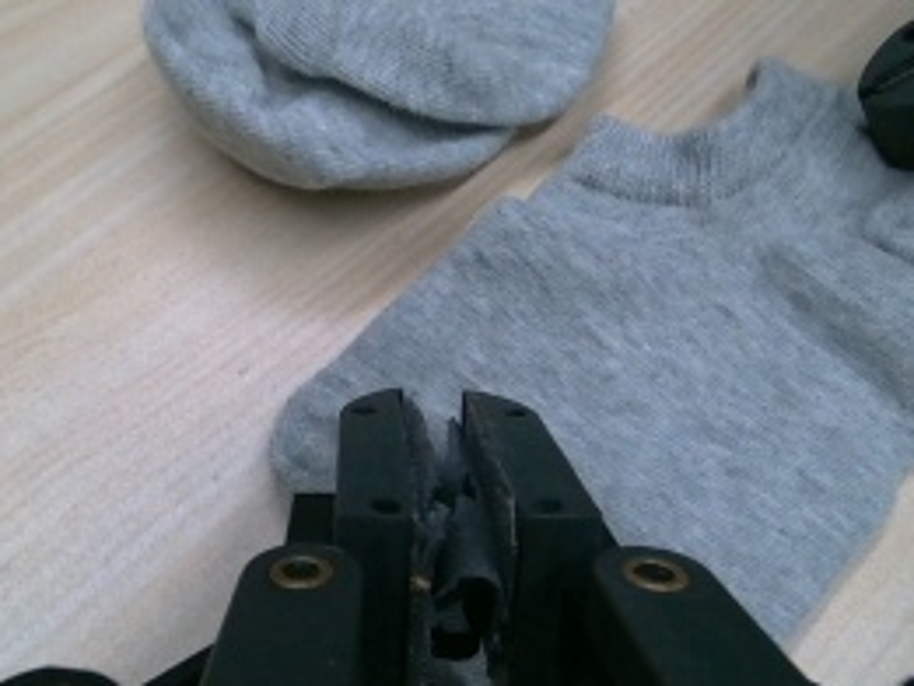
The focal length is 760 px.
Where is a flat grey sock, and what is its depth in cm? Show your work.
Location: (712, 351)
Edge pixels: (498, 211), (872, 534)
Apparent size = √((872 - 498)² + (534 - 211)²) = 494 px
Real size ≈ 8.0 cm
Depth = focal length · real size / apparent size = 760 · 8.0 / 494 = 12.3 cm
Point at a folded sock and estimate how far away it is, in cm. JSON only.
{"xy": [379, 82], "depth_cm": 13.9}
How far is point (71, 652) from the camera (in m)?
0.105
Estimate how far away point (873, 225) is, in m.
0.140
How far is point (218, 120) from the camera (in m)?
0.122
